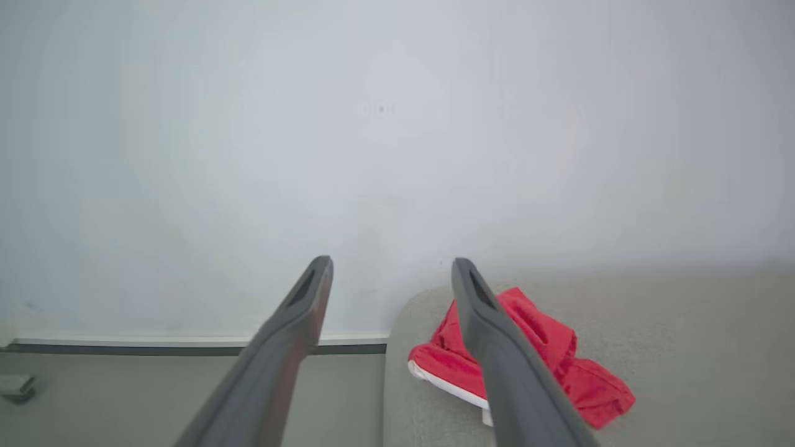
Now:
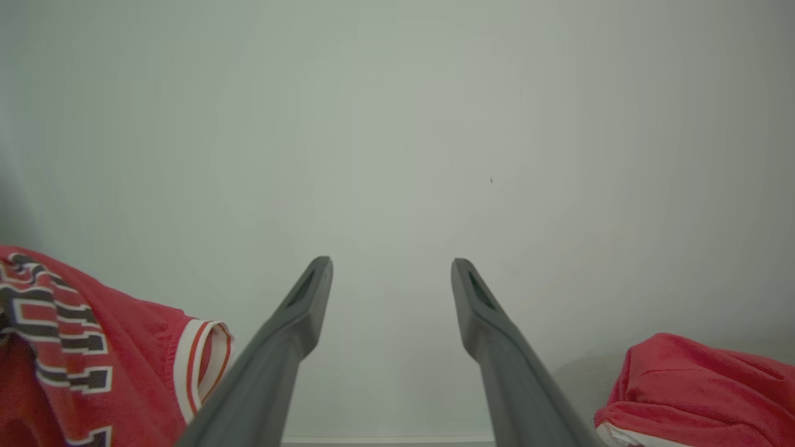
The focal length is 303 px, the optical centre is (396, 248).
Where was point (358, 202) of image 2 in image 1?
[228, 116]
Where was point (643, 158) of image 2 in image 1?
[529, 110]
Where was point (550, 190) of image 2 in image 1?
[437, 130]
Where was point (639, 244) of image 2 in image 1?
[509, 192]
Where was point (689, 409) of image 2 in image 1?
[469, 359]
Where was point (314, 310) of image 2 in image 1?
on the gripper
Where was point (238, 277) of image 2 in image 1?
[96, 189]
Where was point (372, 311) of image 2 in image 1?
[257, 234]
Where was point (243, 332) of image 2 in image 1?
[115, 247]
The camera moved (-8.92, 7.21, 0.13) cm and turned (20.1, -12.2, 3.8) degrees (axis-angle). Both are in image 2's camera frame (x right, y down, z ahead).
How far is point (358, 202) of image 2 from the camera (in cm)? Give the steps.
In image 1: (228, 116)
Lens distortion: small
With the camera's turn undone = (228, 116) rotated by (-20.1, 12.2, -3.8) degrees = (310, 243)
Disparity in x = 310 - 358 = -48 px
Pixels from centre = 310 - 396 = -86 px
Depth = (focal length * move right - pixels from centre * move ahead) / disparity = (303 * (-8.92) - (-86) * 0.13) / (-48) = (-2702.76 - (-11.18)) / (-48) = -2691.58 / (-48) = 56.1 cm
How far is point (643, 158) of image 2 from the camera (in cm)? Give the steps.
In image 1: (529, 110)
Lens distortion: too large to triangulate
Depth by eye ~ 45.6 cm
